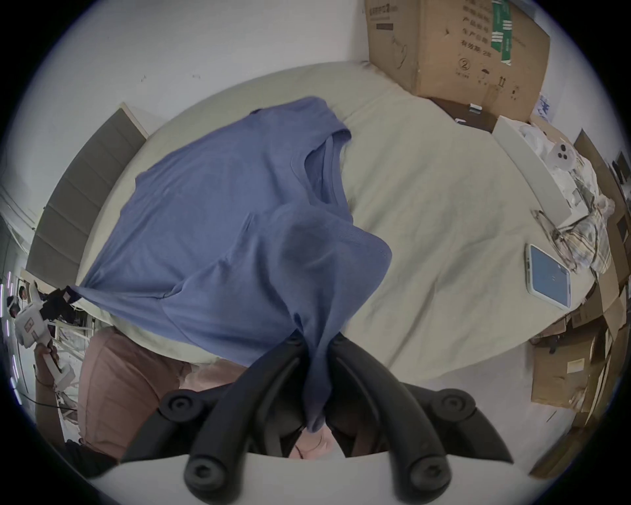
[request] So how far away from us is pixel (371,143) in this picture?
[reply] about 26.6 centimetres
[request] So how far away from us is pixel (313,162) in this picture?
[reply] about 25.1 centimetres
[request] So how far away from us is pixel (437,134) in this picture?
[reply] about 26.2 centimetres
[request] So how far away from us is pixel (301,104) in this picture?
[reply] about 32.8 centimetres
[request] So how far away from us is pixel (161,186) in this picture?
[reply] about 32.1 centimetres
[request] So how far away from us is pixel (151,241) in this picture?
[reply] about 25.8 centimetres
[request] Give me the range from the camera to pixel (365,212).
[reply] about 21.6 centimetres
